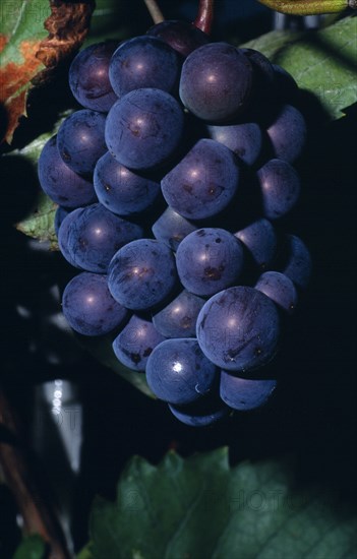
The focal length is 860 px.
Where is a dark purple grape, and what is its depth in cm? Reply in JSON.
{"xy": [238, 328], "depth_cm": 19.0}
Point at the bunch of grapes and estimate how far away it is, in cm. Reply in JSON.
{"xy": [182, 213], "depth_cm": 19.4}
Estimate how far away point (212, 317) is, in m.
0.19
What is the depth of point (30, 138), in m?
0.24
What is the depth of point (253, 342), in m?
0.19
